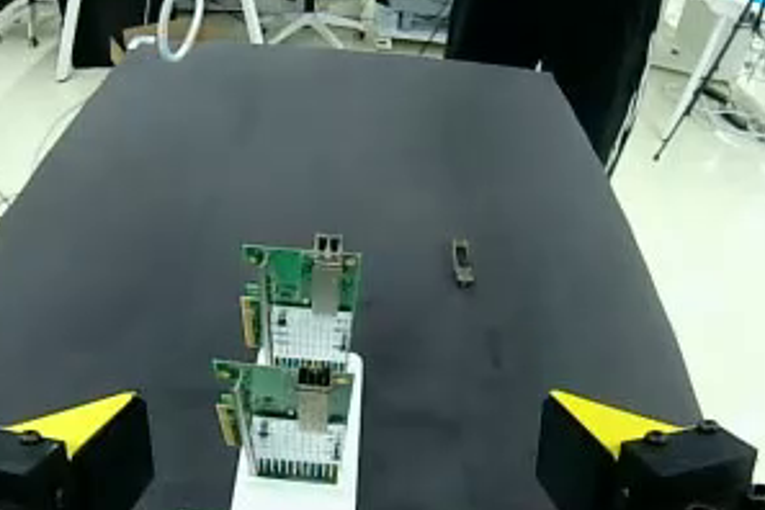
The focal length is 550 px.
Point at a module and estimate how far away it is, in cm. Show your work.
Location: (300, 305)
Endpoints: (243, 300), (359, 300)
Span in the image = 359 - 243 = 116 px
Actual span ~ 6.9 cm
Depth = focal length * actual span / span in the image = 550 * 6.9 / 116 = 32.7 cm
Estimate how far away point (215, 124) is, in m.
0.64
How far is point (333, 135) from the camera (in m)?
0.63
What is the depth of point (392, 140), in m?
0.63
